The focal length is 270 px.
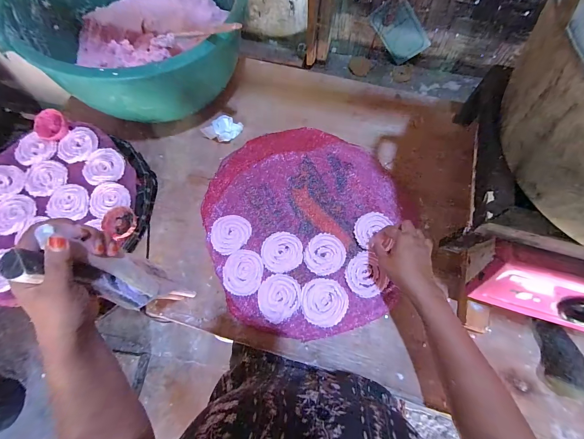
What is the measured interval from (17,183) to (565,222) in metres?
0.89

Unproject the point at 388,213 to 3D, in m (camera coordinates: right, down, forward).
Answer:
(0.193, -0.012, 0.538)

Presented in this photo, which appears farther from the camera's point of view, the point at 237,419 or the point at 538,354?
the point at 538,354

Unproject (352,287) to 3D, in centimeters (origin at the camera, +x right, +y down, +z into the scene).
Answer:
(10.8, 12.2, 48.4)

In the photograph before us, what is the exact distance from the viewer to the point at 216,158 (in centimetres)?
59.7

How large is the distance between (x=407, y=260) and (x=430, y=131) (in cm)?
32.9

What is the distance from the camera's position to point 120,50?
54.1 centimetres

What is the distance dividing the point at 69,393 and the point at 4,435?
1581 mm

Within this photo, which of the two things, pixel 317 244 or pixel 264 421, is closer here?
pixel 264 421

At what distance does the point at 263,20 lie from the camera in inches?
29.43

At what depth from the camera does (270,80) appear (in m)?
0.67

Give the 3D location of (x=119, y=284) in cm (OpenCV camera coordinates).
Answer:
(-20.6, 7.8, 32.1)

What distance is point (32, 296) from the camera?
237 mm

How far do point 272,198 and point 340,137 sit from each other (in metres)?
0.22

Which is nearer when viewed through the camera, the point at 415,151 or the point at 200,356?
the point at 415,151

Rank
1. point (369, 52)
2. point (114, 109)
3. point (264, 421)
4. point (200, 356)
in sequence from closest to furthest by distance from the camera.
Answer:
point (264, 421), point (114, 109), point (369, 52), point (200, 356)

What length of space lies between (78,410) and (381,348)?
420 mm

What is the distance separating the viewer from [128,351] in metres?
1.29

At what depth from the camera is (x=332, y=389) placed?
1.096ft

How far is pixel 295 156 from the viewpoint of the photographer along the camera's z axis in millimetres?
582

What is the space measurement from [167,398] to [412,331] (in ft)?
4.05

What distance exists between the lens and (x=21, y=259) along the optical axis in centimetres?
22.3

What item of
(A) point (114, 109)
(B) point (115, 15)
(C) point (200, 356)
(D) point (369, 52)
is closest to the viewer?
(A) point (114, 109)
